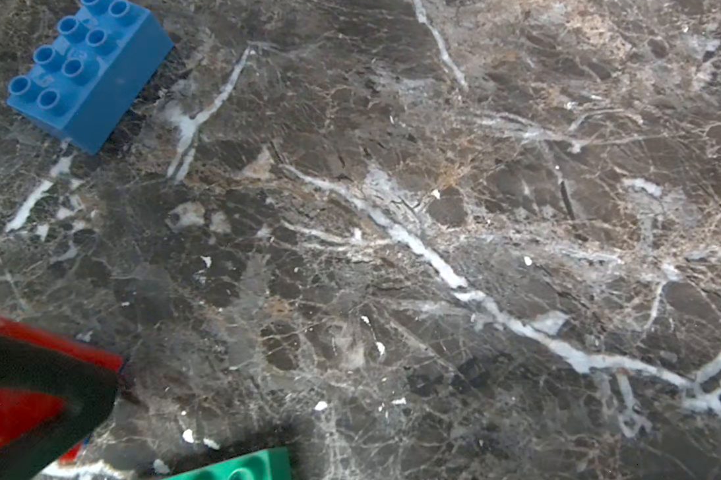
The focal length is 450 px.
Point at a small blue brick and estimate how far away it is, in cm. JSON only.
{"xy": [91, 72], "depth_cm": 19.0}
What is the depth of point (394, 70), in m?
0.208
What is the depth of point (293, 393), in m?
0.169
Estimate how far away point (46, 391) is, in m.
0.116
